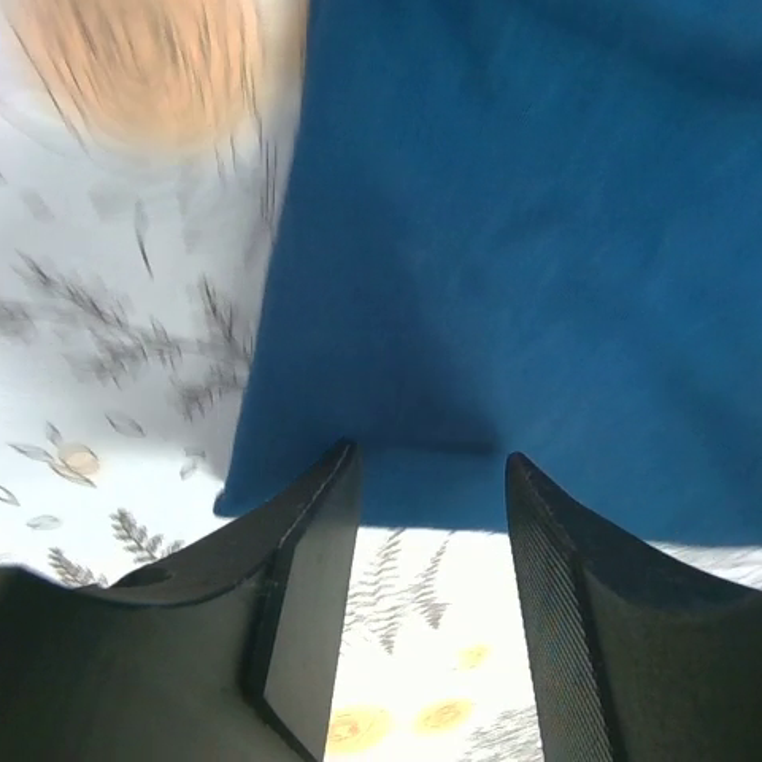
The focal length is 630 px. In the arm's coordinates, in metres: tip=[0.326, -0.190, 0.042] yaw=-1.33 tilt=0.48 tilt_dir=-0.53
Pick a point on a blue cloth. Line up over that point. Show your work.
Blue cloth: pixel (592, 234)
Going straight down, the gripper lands at: (405, 423)
Gap right in the image ≈ 0.049 m
Gap up in the image ≈ 0.047 m
Image right, in the arm's axes = (cos(yaw), sin(yaw)) = (cos(-1.33), sin(-1.33)) = (0.238, -0.971)
Image up, in the arm's axes = (-sin(yaw), cos(yaw)) = (0.971, 0.238)
Move = gap right × image right + gap up × image up = 0.049 × (0.238, -0.971) + 0.047 × (0.971, 0.238) = (0.057, -0.036) m
New position = tip + move = (0.326, -0.190) + (0.057, -0.036) = (0.383, -0.226) m
Length of the move = √(0.057² + (-0.036)²) = 0.067 m
Lined up to begin with (within 0.02 m)? 0.067 ≥ 0.02, so no
